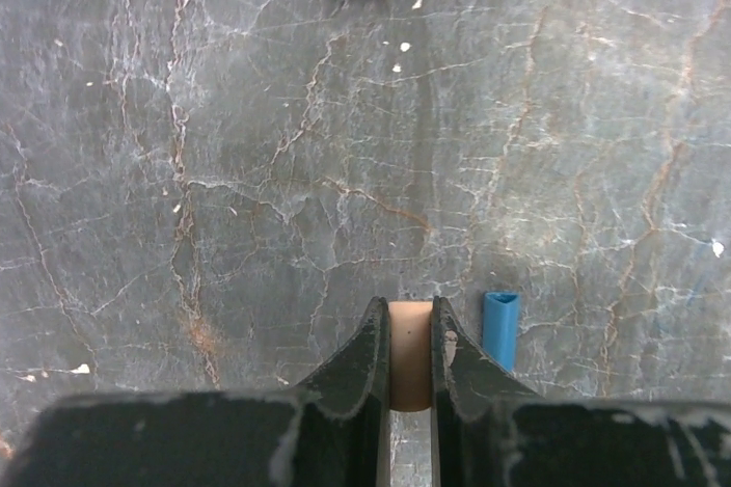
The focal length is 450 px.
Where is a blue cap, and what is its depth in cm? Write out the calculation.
Location: (499, 327)
Endpoints: (481, 330), (517, 332)
Size in the image = √((517 − 481)² + (332 − 330)²) = 36 px
Real size ≈ 1.3 cm
Distance = focal length × real size ÷ size in the image = 450 × 1.3 ÷ 36 = 16.2 cm
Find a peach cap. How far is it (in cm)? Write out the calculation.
Location: (411, 348)
Endpoints: (410, 301), (410, 411)
Size in the image = 411 − 301 = 110 px
Real size ≈ 3.0 cm
Distance = focal length × real size ÷ size in the image = 450 × 3.0 ÷ 110 = 12.3 cm
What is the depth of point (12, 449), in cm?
19.9
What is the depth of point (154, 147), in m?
0.162
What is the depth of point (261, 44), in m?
0.151
